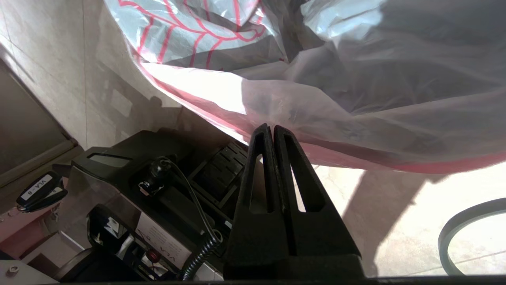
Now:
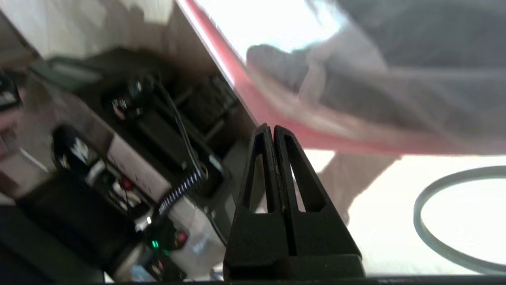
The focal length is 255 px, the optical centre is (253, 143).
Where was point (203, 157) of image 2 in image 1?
[219, 223]
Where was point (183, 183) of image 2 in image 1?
[201, 249]
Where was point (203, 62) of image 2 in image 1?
[214, 135]
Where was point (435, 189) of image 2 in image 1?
[456, 228]
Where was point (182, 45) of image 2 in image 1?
[195, 123]
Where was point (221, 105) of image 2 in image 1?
[232, 171]
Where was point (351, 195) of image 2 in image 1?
[374, 244]
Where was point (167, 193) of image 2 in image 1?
[188, 259]
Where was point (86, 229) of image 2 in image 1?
out of view
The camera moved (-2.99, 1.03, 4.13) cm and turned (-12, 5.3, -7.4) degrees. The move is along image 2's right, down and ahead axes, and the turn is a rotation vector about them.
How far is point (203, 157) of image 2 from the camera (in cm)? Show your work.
In image 1: (219, 223)
Lens distortion: small
With the camera's turn undone = (219, 223) rotated by (12, -5.3, 7.4) degrees = (190, 162)
Parallax in x = 190 − 203 = -13 px
Pixels from centre = 190 − 253 = -63 px
Depth = (focal length × move right − pixels from centre × move ahead) ÷ parallax = (255 × (-2.99) − (-63) × 4.13) ÷ (-13) = (-762.45 − (-260.19)) ÷ (-13) = -502.26 ÷ (-13) = 38.6 cm
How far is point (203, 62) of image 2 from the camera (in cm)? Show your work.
In image 1: (214, 135)
Lens distortion: small
With the camera's turn undone = (214, 135) rotated by (12, -5.3, 7.4) degrees = (193, 73)
Parallax in y = 73 − 62 = 11 px
Pixels from centre = 73 − 143 = -70 px
Depth = (focal length × move down − pixels from centre × move ahead) ÷ parallax = (255 × 1.03 − (-70) × 4.13) ÷ 11 = (262.65 − (-289.1)) ÷ 11 = 551.75 ÷ 11 = 50.2 cm
